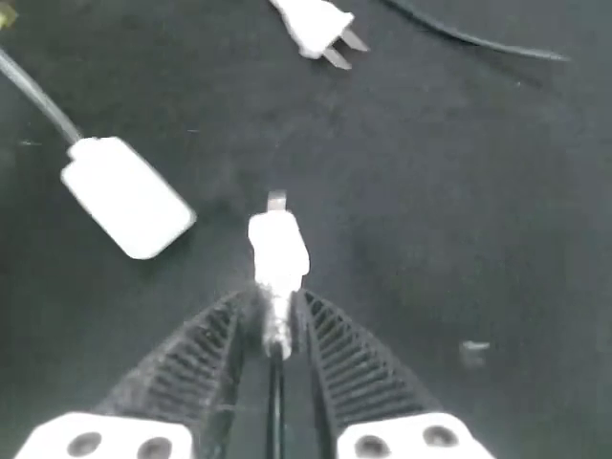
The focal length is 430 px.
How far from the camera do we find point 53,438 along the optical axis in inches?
2.81

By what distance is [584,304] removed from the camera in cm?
22.4

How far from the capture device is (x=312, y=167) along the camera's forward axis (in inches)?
8.02

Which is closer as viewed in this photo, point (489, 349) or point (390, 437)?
point (390, 437)

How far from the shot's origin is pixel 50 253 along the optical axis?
19.2cm

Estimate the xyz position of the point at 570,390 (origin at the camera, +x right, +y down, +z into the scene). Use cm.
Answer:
(14.0, 8.7, 22.6)

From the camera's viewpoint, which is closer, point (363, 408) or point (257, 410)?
point (363, 408)

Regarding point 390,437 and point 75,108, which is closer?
point 390,437

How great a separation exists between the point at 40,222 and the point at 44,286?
0.093 feet

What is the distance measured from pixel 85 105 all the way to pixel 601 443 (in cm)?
30.8

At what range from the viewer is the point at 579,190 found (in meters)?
0.221

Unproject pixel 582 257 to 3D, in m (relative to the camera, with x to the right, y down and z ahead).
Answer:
(0.144, 0.018, 0.223)

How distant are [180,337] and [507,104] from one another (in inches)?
7.55

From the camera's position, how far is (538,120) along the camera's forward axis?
0.710 feet

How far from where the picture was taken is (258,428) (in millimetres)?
191

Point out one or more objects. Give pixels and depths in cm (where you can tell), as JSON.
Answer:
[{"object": "white two-prong plug", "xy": [277, 245]}, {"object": "outlet socket", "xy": [125, 195], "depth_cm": 19.3}]

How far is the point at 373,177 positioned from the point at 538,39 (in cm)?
10.8

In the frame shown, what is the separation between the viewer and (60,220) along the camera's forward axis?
0.191 m
